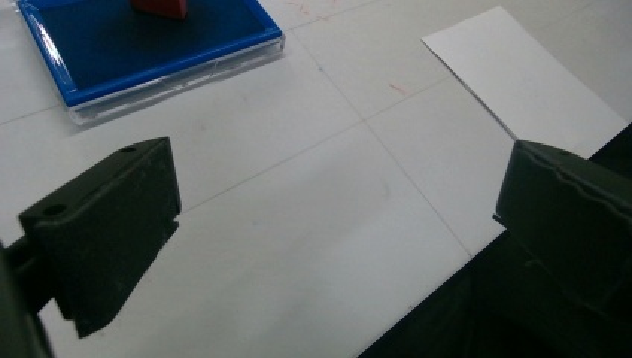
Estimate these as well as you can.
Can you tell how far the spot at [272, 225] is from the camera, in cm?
Roughly 17.4 centimeters from the viewpoint.

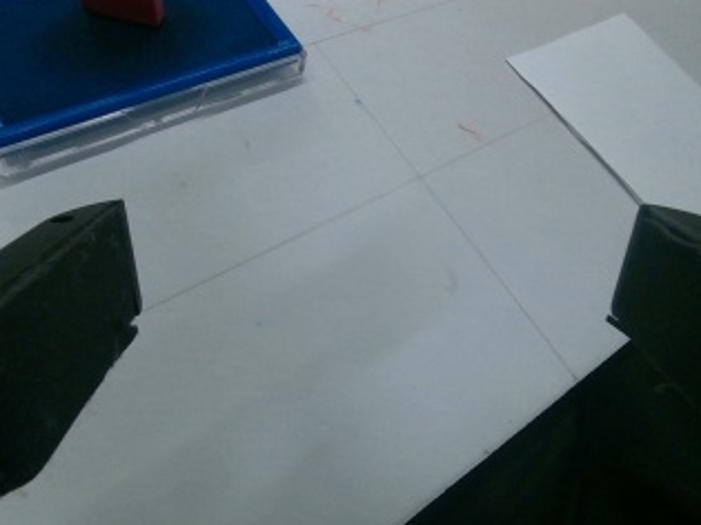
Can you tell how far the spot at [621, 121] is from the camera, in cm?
Roughly 26.2 centimeters from the viewpoint.

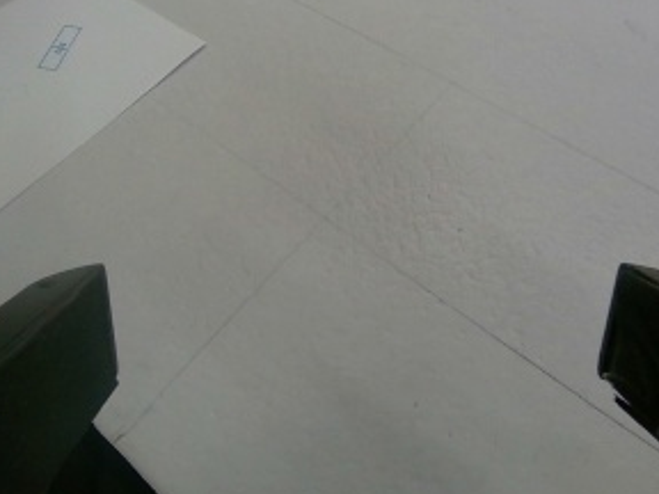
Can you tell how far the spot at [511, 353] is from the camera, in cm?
Roughly 17.3 centimeters from the viewpoint.

